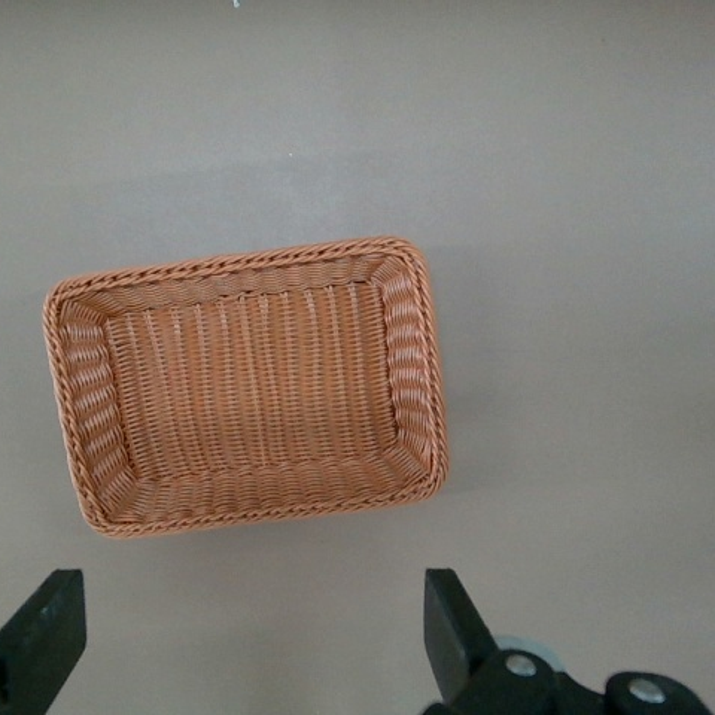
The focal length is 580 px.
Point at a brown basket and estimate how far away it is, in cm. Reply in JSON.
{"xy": [249, 386], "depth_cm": 56.7}
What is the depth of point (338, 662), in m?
0.615
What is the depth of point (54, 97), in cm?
53.6
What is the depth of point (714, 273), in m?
0.565
